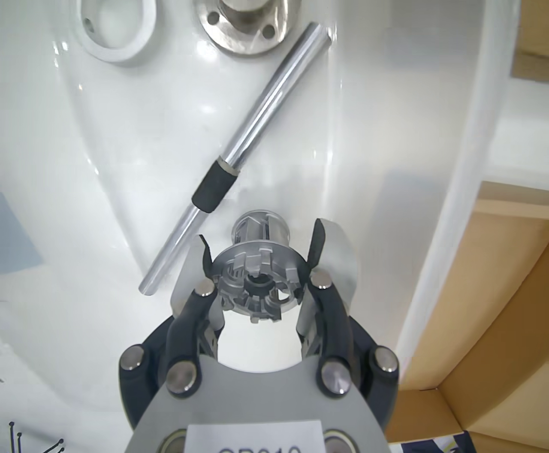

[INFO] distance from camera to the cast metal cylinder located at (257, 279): 11.3 centimeters
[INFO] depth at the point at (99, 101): 13.0 centimeters
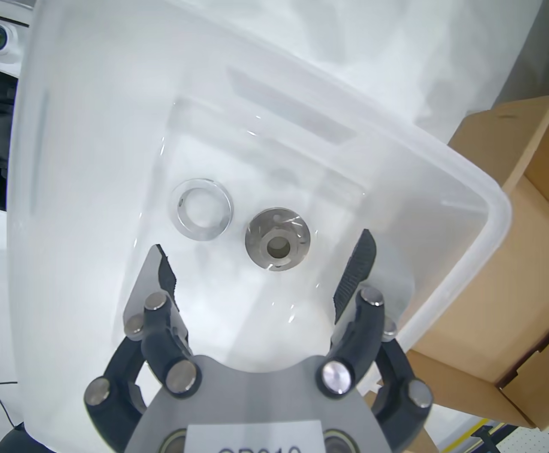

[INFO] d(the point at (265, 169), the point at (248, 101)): 5.5 centimeters
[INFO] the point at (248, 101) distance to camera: 16.1 centimeters
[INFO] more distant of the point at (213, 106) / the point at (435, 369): the point at (435, 369)
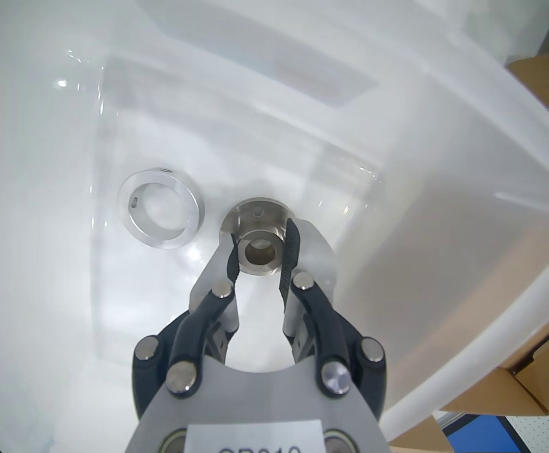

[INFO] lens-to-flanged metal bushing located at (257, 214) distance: 12.5 centimeters
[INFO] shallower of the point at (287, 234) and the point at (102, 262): the point at (287, 234)
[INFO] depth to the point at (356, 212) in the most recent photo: 15.1 centimeters
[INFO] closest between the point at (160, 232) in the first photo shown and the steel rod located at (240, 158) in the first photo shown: the steel rod located at (240, 158) in the first photo shown
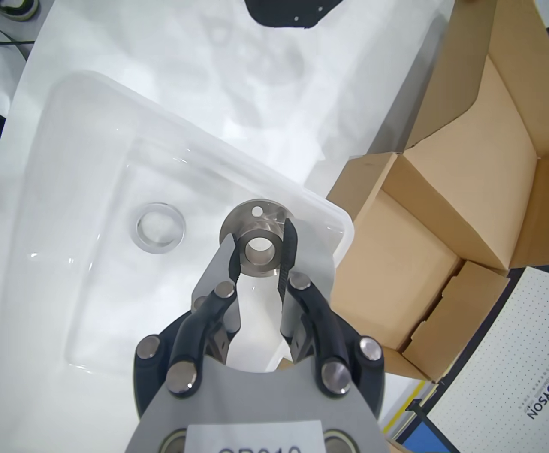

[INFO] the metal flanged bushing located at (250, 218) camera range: 12.4 centimeters
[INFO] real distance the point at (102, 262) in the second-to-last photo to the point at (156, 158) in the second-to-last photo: 10.0 centimeters
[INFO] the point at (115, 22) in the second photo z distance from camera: 14.2 centimeters
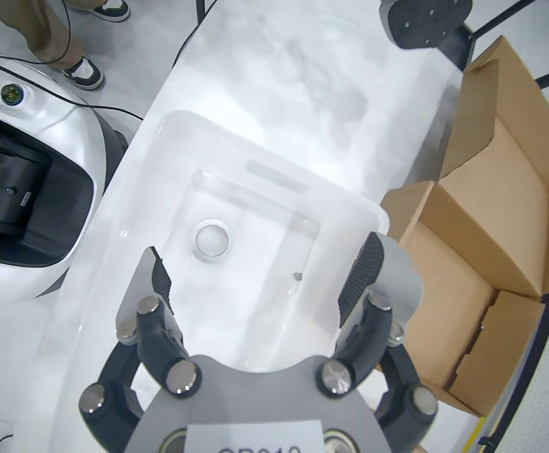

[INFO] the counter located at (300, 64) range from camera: 26.6 centimeters
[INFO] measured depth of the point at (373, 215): 17.7 centimeters
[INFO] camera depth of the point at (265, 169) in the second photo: 17.5 centimeters
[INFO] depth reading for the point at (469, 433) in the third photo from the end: 156.8 centimeters
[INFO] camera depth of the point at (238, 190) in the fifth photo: 25.2 centimeters
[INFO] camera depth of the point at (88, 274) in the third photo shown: 17.0 centimeters
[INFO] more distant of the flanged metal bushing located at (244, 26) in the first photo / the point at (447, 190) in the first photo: the point at (447, 190) in the first photo
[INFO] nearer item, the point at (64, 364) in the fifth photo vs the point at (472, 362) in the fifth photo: the point at (64, 364) in the fifth photo
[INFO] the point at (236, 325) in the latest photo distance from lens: 25.3 centimeters
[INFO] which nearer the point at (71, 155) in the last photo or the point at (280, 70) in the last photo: the point at (280, 70) in the last photo
